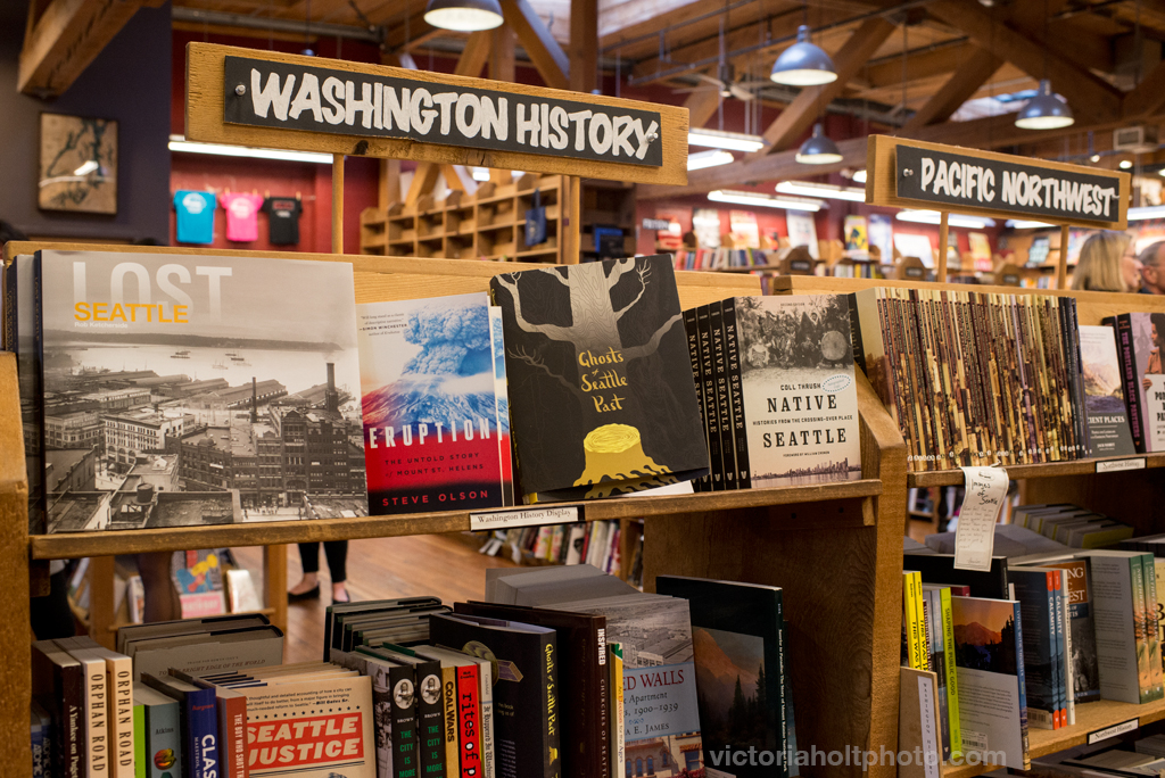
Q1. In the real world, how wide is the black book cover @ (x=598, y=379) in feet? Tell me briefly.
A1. roughly 0.6ft

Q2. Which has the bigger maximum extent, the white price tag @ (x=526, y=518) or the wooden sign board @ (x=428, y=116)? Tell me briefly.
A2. The wooden sign board, in real size.

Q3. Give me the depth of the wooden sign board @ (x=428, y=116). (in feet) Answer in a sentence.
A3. The wooden sign board @ (x=428, y=116) sits about 5.0ft away.

